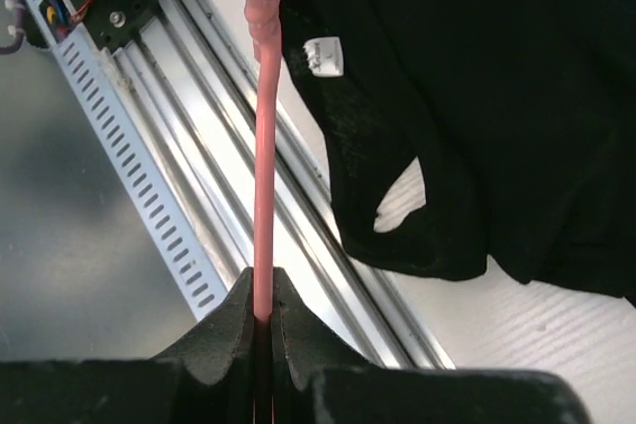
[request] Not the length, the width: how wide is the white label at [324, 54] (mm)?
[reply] 22 mm
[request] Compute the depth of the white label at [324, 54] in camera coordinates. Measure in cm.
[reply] 26 cm
